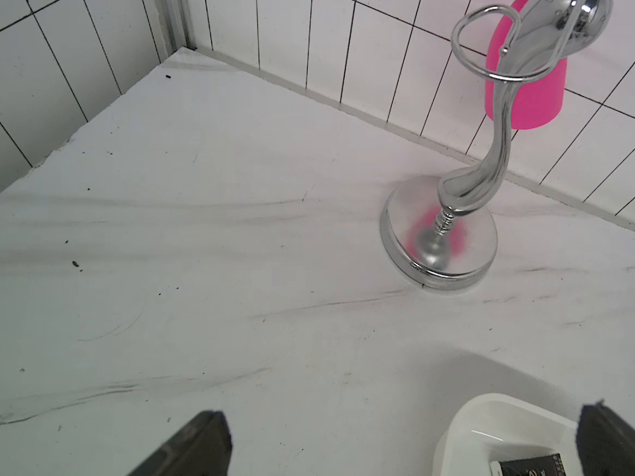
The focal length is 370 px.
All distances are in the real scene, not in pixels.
Q1. Could you work out the distance between point column 509, row 114 and point column 567, row 135?
A1. 247 millimeters

Q2. Could you work out the distance between point column 66, row 34 and point column 591, row 286?
A2. 675 millimeters

Q3. Could you work out the distance between point column 444, row 20 and point column 69, row 260?
A3. 461 millimeters

Q4. When you look at this photo, can you tell me which of the two, point column 509, row 114 or point column 69, row 260, is positioned farther away from the camera that took it?
A4. Point column 69, row 260

Q5. What's the depth to point column 66, row 34?
A5. 454 millimeters

Q6. What's the range from the camera to point column 444, row 20?
A6. 413 millimeters

Q7. Would point column 591, row 286 be more than 200 millimeters from the camera in this shot?
A7. Yes

Q8. Compute the depth of point column 567, row 135 in camera coordinates.
A8. 445 millimeters

